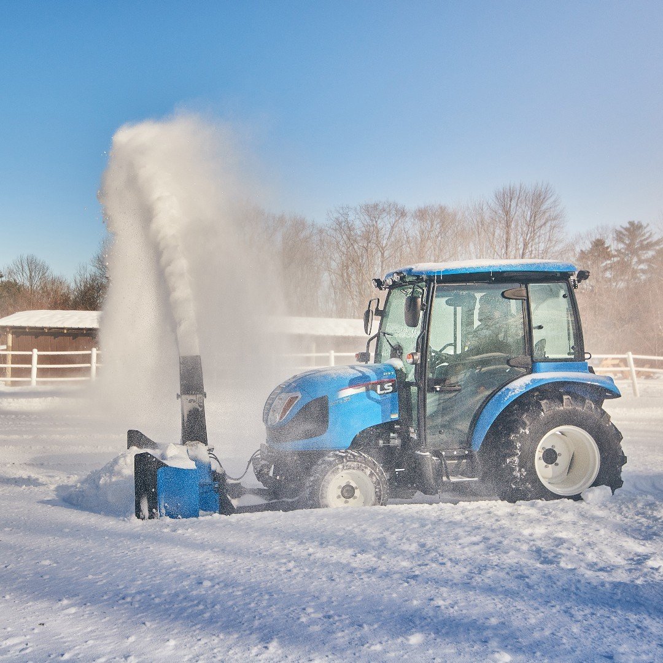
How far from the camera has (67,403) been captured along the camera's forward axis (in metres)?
16.2

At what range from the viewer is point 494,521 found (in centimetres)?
415

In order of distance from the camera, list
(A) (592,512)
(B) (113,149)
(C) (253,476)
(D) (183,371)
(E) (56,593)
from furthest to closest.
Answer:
(B) (113,149), (C) (253,476), (D) (183,371), (A) (592,512), (E) (56,593)

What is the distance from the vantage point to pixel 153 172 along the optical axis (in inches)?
324

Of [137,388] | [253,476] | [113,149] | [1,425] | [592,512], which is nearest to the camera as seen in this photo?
[592,512]

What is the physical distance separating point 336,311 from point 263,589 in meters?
39.4

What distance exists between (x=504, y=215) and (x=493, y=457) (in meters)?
36.0

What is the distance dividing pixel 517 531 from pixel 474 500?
4.28 ft

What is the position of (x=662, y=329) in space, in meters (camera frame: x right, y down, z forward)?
(21.48, -0.14, 38.53)

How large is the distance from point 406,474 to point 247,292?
16.3 metres

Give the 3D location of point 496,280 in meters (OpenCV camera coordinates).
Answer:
(1.36, -0.42, 4.89)

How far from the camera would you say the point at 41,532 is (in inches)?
158

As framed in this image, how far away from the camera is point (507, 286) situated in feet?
16.1

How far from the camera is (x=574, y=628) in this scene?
103 inches

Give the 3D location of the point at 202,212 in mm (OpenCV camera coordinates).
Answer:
(-2997, -2768, 13820)

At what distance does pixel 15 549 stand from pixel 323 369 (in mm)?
2600

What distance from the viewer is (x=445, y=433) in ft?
16.0

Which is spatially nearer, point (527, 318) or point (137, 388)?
point (527, 318)

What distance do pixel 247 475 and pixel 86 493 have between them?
2.26 meters

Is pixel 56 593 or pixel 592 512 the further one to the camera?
pixel 592 512

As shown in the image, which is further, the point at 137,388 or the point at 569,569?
the point at 137,388

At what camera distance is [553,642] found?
2.48 meters

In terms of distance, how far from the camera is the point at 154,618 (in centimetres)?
266
